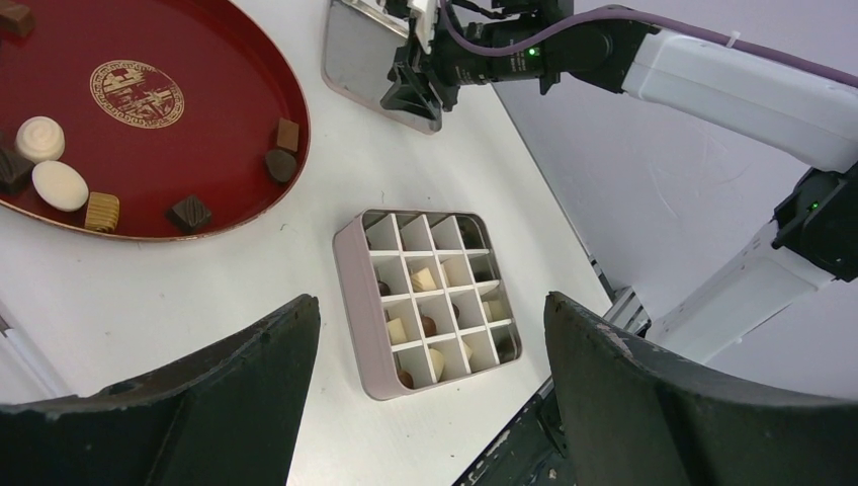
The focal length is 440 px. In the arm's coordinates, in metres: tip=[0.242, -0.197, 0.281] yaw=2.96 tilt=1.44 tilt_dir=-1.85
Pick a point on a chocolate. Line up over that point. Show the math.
Chocolate: pixel (188, 215)
Where the gripper would land: (226, 410)
Gap right in the image ≈ -0.067 m
Gap up in the image ≈ 0.144 m
Image right, in the arm's axes = (cos(yaw), sin(yaw)) = (cos(2.96), sin(2.96)) = (-0.984, 0.181)
Image up, in the arm's axes = (-sin(yaw), cos(yaw)) = (-0.181, -0.984)
Move = gap right · image right + gap up · image up = -0.067 · (-0.984, 0.181) + 0.144 · (-0.181, -0.984) = (0.040, -0.154) m
New position = tip + move = (0.242, -0.197) + (0.040, -0.154) = (0.282, -0.351) m
Length of the move = √(0.040² + (-0.154)²) = 0.159 m
Lined up to begin with (within 0.02 m)? 0.159 ≥ 0.02, so no
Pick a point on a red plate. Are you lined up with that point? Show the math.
Red plate: pixel (159, 76)
Where the gripper would land: (226, 410)
Gap right in the image ≈ -0.125 m
Gap up in the image ≈ 0.283 m
Image right, in the arm's axes = (cos(yaw), sin(yaw)) = (cos(2.96), sin(2.96)) = (-0.984, 0.181)
Image up, in the arm's axes = (-sin(yaw), cos(yaw)) = (-0.181, -0.984)
Move = gap right · image right + gap up · image up = -0.125 · (-0.984, 0.181) + 0.283 · (-0.181, -0.984) = (0.072, -0.301) m
New position = tip + move = (0.242, -0.197) + (0.072, -0.301) = (0.314, -0.498) m
Length of the move = √(0.072² + (-0.301)²) = 0.309 m
Lined up (within 0.02 m)? 0.309 ≥ 0.02, so no
